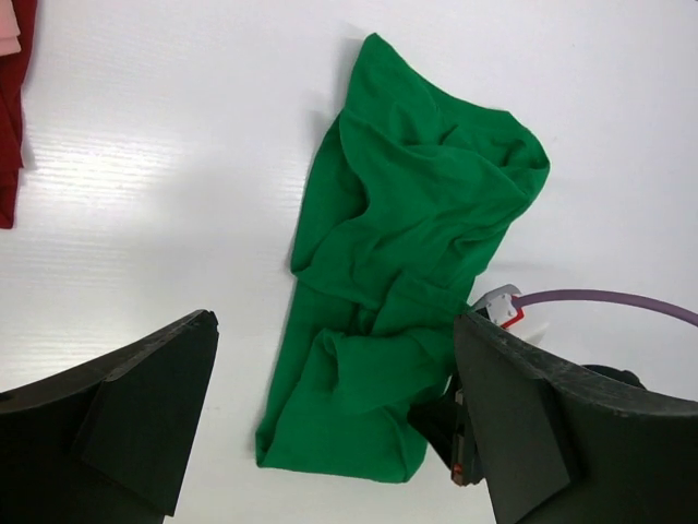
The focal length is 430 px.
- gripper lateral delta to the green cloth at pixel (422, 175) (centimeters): 6.8 to the right
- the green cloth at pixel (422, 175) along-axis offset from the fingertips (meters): 0.214
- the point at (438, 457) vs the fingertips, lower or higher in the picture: lower
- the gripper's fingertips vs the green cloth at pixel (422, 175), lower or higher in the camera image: lower
